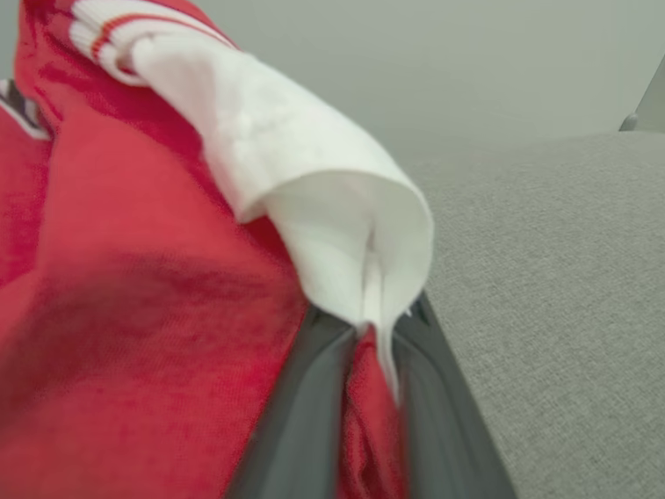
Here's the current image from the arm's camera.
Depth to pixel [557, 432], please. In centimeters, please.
About 17.4 cm.
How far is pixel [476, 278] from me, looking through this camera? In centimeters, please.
About 24.5 cm.
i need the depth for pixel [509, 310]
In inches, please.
About 8.9 in.
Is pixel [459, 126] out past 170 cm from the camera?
No.
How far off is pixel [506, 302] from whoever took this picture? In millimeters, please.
About 232 mm.
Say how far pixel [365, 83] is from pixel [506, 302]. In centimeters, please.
About 48.5 cm.
